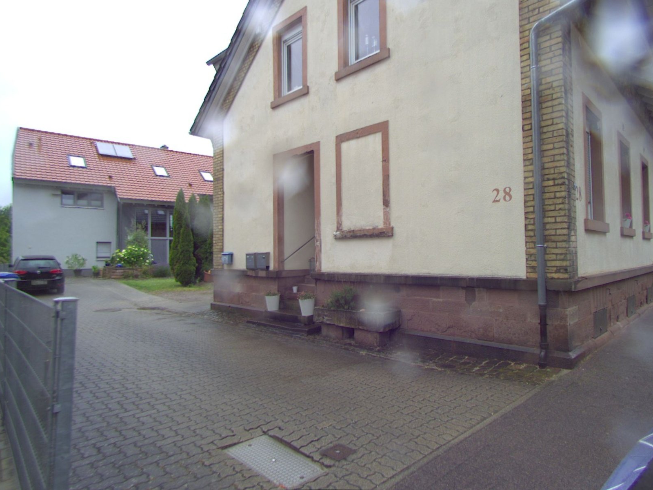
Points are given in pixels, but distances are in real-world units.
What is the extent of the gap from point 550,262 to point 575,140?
170cm

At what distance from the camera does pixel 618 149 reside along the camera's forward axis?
7898 millimetres

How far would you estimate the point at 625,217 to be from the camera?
842 centimetres

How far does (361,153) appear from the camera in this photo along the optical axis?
7888 mm

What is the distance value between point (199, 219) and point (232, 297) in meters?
9.40

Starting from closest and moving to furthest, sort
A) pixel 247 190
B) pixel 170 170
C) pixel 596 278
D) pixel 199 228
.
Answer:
pixel 596 278, pixel 247 190, pixel 199 228, pixel 170 170

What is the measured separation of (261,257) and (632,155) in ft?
28.7

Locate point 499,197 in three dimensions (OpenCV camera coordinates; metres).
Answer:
(2.56, -0.68, 6.00)

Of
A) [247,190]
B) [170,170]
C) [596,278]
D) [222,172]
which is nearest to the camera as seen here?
[596,278]

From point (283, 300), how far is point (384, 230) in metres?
3.38

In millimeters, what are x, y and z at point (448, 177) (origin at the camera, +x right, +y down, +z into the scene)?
(1981, -1046, 6556)

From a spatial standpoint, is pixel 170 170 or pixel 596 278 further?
pixel 170 170

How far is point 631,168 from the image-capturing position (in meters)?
8.97

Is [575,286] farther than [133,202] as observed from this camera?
No

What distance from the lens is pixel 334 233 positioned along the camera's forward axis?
8350 millimetres

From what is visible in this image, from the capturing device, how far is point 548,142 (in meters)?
5.48

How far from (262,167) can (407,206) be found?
4.53 meters

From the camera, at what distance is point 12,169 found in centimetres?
2400

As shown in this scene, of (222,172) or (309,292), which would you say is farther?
(222,172)

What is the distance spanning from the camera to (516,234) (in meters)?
5.81

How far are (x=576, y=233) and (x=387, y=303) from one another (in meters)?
3.06

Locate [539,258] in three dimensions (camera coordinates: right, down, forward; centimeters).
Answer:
(291, 18, 555)

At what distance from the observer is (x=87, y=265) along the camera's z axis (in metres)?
26.3
